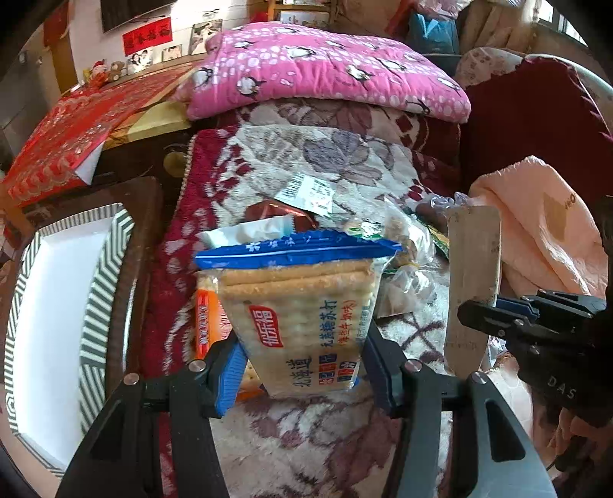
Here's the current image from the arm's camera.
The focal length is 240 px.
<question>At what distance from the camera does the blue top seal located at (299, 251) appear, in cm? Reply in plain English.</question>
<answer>Roughly 7.5 centimetres.</answer>
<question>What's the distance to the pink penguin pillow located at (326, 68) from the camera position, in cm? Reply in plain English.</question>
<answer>That's 29.4 centimetres.</answer>
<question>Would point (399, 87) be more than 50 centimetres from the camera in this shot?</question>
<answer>no</answer>
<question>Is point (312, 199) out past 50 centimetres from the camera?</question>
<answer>no</answer>
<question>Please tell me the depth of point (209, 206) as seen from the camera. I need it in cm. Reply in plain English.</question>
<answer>Maybe 27.4 centimetres.</answer>
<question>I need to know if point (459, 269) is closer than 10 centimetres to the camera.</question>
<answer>no</answer>
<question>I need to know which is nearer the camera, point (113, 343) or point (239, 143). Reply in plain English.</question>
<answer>Closer: point (113, 343)</answer>
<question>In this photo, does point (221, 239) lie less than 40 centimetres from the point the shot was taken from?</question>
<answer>yes</answer>
